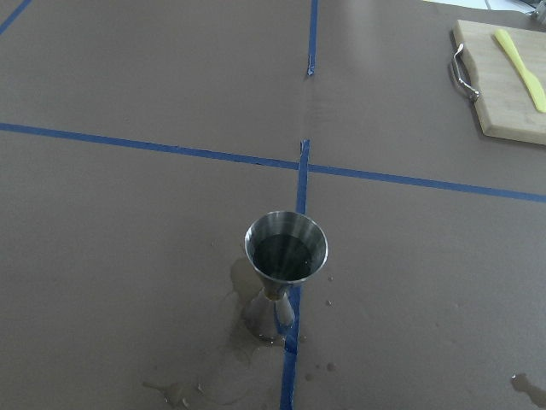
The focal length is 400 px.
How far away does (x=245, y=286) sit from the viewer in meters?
0.33

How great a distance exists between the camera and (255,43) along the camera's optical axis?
1.774ft

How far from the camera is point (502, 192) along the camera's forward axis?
42.1cm

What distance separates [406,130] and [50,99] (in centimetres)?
40.8

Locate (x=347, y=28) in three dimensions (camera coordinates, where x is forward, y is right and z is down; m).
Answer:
(0.583, 0.109, -0.263)

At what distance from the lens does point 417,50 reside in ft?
1.85

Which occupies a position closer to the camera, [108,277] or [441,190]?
[108,277]

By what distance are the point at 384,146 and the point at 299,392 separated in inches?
10.97

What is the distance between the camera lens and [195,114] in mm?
452

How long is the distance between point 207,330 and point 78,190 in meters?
0.19

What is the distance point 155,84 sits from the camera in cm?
47.5

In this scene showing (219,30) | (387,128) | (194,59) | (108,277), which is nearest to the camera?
(108,277)

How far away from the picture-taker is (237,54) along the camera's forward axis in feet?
1.72

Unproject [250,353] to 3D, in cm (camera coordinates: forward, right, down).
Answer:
(30.1, -1.7, 11.1)

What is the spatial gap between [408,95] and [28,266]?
45.6cm

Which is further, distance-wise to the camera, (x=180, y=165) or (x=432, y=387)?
(x=180, y=165)

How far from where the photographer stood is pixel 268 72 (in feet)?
1.66

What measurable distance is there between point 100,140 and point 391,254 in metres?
0.32

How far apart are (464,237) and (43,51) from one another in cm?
53.4

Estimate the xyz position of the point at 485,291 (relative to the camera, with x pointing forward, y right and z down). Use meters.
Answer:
(0.350, 0.188, 0.075)

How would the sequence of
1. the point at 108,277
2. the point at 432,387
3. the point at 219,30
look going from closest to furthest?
the point at 432,387 → the point at 108,277 → the point at 219,30

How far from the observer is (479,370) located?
309mm

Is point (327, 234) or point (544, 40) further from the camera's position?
point (544, 40)
